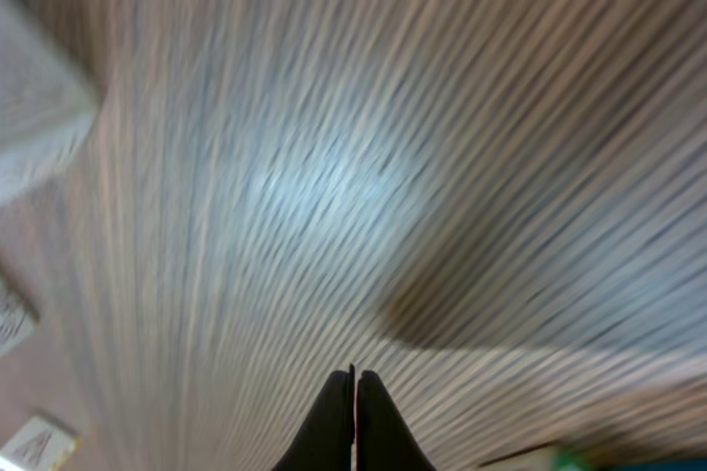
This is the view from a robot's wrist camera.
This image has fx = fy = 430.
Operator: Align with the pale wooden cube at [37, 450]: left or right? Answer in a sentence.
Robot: Aligning the TCP with the pale wooden cube at [37, 450] requires a shift to the left.
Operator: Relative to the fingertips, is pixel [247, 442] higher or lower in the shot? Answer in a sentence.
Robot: In the shot, pixel [247, 442] appears lower than the fingertips.
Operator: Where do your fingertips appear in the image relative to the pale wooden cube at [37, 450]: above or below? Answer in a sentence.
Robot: In the image, the fingertips are above the pale wooden cube at [37, 450].
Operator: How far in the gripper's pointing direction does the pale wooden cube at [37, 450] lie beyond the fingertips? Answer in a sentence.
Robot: Along where the gripper points, the separation between its tips and the pale wooden cube at [37, 450] is 109 mm.
